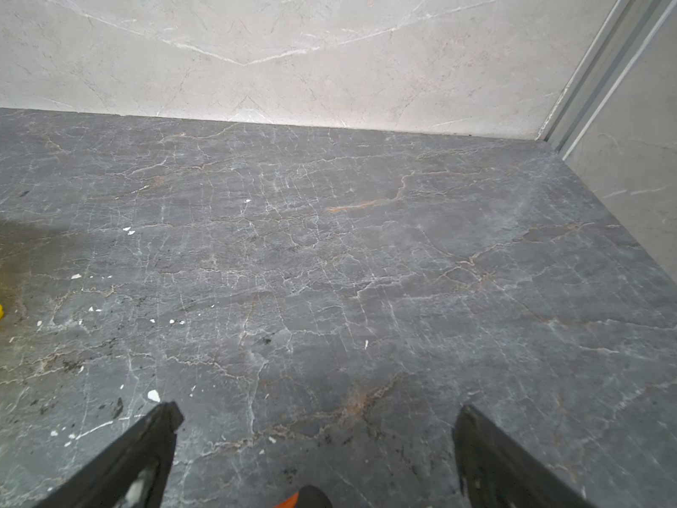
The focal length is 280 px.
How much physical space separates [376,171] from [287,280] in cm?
17.5

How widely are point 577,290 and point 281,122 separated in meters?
0.382

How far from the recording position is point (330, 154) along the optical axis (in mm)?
345

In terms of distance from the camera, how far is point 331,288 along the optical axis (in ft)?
0.718

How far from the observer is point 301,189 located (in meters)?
0.296

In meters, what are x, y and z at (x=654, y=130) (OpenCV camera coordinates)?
(0.322, -0.119, 0.315)

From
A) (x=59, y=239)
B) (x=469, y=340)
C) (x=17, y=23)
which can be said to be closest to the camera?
(x=469, y=340)

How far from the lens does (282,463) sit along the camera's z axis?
0.480 ft

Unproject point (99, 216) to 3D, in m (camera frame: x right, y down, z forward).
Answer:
(-0.221, -0.033, 0.247)

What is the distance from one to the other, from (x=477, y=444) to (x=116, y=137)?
0.450 metres

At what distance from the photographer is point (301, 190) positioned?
29.3 centimetres

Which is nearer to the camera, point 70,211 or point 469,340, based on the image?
point 469,340

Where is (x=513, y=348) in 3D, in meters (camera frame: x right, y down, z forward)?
(0.117, 0.060, 0.200)

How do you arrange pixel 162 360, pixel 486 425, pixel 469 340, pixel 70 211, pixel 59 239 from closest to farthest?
pixel 486 425
pixel 162 360
pixel 469 340
pixel 59 239
pixel 70 211

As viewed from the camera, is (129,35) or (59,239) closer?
(59,239)

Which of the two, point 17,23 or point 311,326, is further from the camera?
point 17,23

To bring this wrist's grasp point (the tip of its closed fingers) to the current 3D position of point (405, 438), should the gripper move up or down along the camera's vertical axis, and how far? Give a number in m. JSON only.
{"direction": "down", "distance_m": 0.045}

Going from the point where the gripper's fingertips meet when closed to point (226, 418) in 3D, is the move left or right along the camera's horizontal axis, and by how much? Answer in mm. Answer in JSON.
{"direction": "left", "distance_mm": 56}

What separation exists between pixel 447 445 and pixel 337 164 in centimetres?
26.9

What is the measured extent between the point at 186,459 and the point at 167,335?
0.072 metres

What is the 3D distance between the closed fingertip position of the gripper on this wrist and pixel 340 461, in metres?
0.077

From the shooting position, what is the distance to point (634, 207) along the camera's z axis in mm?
329

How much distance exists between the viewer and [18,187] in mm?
262

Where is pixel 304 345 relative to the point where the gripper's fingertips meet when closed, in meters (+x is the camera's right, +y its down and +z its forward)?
(-0.016, 0.007, 0.094)

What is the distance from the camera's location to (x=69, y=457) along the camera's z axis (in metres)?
0.137

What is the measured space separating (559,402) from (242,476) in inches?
7.33

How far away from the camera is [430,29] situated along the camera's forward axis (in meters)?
0.346
